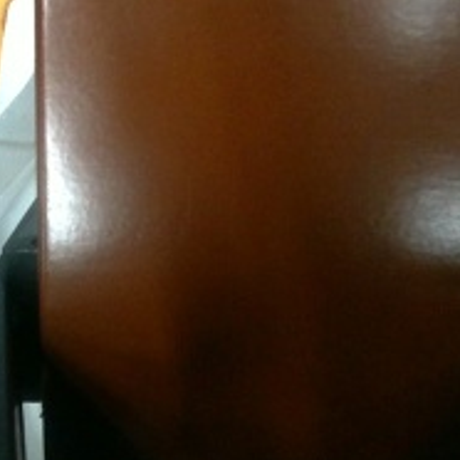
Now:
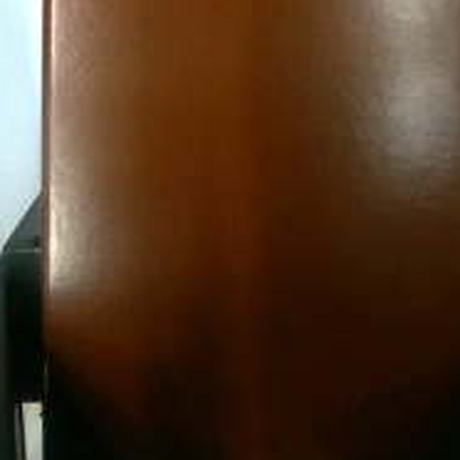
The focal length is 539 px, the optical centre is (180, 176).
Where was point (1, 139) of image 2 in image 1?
out of view
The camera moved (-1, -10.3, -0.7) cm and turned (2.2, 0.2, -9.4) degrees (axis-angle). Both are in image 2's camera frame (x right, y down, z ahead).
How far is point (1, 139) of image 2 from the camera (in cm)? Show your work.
Match in image 1: out of view, so can't triangulate
Estimated depth ≈ 24.6 cm
